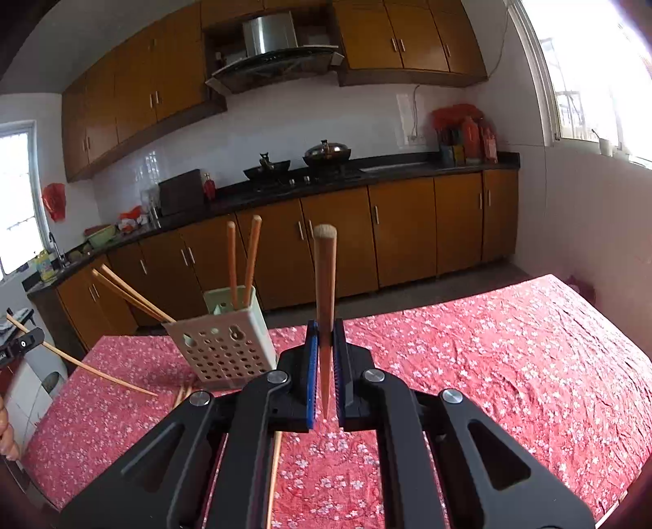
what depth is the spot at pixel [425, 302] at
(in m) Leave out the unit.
1.48
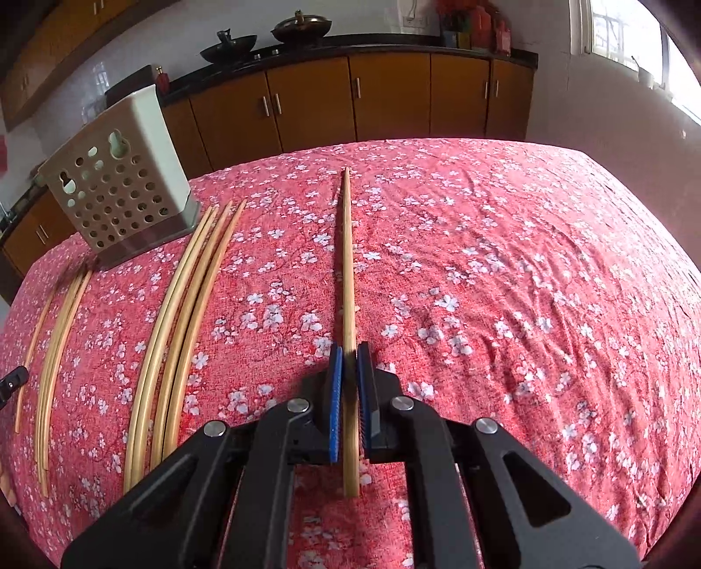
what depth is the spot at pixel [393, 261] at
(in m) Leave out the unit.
0.17
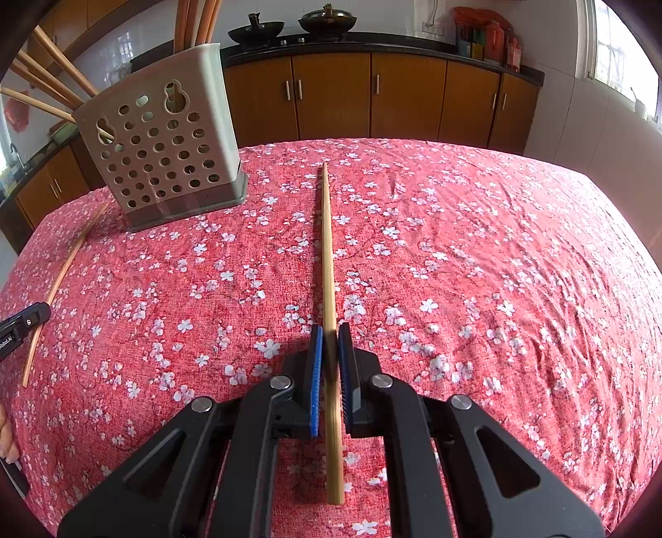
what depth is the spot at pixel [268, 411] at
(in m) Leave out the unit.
0.06
